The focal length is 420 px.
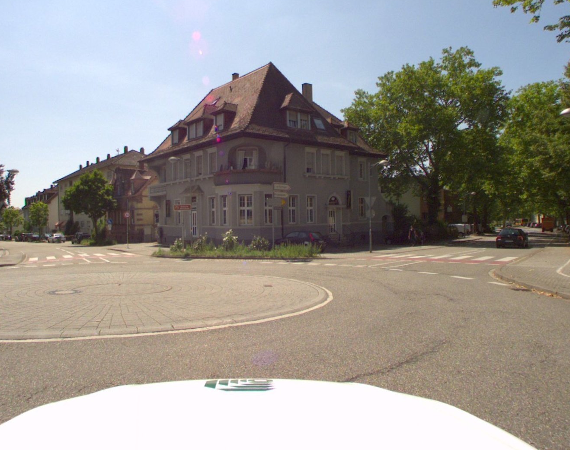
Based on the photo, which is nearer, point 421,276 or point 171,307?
point 171,307

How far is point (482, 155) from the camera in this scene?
42.8 metres

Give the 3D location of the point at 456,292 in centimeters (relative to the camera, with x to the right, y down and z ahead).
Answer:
(387, 152, 1027)

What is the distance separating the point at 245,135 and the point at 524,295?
22.3 meters

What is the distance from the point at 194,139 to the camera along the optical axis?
35.6 m

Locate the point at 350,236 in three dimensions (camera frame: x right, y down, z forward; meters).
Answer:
(5.47, 1.01, 37.50)

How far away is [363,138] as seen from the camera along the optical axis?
165 feet

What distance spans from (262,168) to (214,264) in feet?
44.6

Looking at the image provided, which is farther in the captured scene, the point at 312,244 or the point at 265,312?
the point at 312,244

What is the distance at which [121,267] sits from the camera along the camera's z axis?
55.2 ft

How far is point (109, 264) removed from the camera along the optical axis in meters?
17.9

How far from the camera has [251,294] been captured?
903 cm

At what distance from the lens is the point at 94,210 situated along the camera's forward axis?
48770 millimetres

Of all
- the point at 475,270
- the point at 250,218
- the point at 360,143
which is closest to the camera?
the point at 475,270

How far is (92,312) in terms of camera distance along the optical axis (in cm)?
668

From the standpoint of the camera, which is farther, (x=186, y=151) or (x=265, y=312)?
(x=186, y=151)

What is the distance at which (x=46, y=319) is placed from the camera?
19.9ft

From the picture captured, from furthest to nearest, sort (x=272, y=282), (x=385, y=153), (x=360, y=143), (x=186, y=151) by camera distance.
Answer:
(x=385, y=153) → (x=360, y=143) → (x=186, y=151) → (x=272, y=282)

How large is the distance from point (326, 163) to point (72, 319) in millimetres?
30985

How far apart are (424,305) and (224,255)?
46.6 ft

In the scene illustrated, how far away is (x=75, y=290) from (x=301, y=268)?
349 inches

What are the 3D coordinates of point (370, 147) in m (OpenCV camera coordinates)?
(8.27, -7.65, 43.24)

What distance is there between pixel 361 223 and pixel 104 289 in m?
33.4
